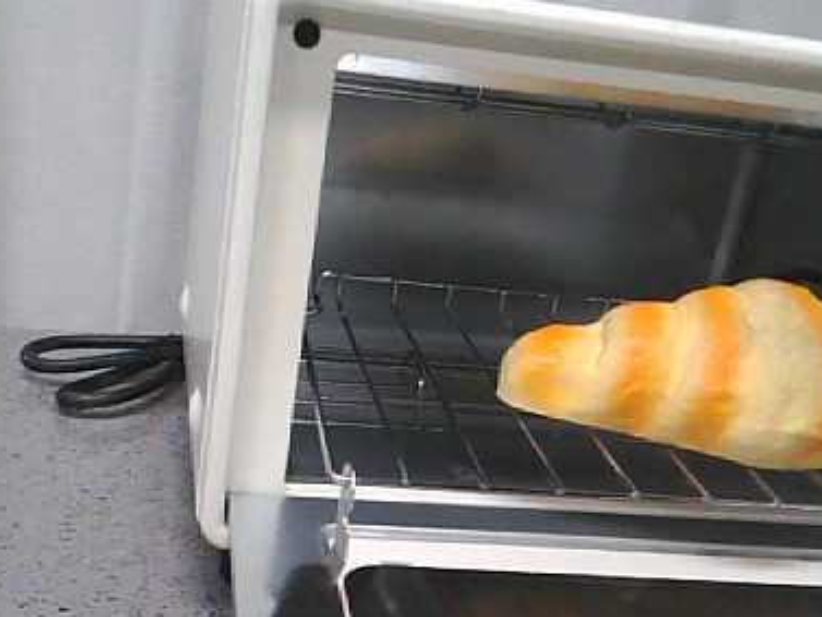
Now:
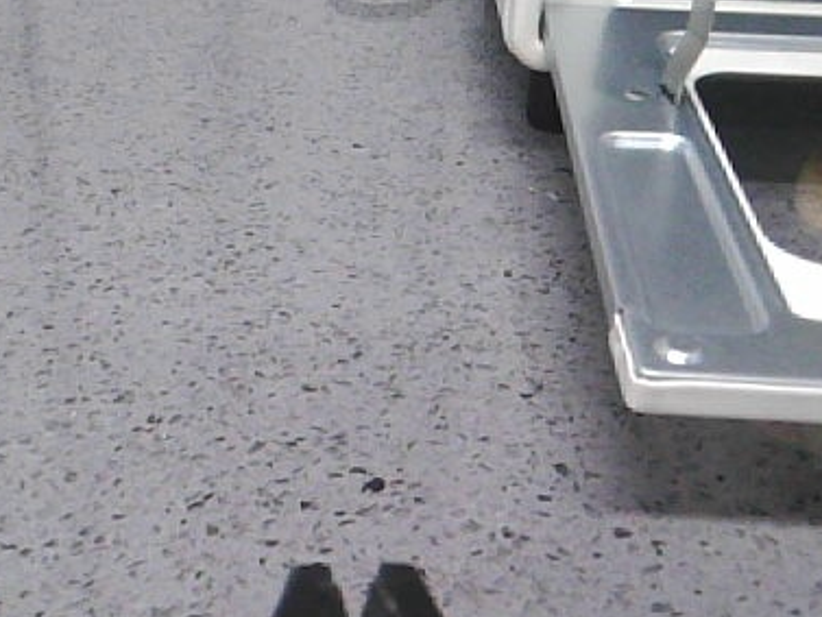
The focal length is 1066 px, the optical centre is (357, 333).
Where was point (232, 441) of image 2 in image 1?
out of view
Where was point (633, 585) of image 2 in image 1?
out of view
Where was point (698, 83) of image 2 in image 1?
[348, 577]
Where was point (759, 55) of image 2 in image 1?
[397, 547]
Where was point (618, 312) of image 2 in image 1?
out of view
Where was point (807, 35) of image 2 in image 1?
[436, 525]
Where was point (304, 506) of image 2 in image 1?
out of view
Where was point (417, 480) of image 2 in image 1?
out of view
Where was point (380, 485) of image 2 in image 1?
out of view
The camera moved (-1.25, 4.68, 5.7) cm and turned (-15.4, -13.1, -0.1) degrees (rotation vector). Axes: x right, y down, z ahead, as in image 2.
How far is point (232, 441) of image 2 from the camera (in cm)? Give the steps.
Match in image 1: out of view, so can't triangulate
Depth by eye ≈ 20.4 cm
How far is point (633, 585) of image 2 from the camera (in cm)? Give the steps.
Match in image 1: out of view, so can't triangulate
Depth by eye ≈ 17.6 cm
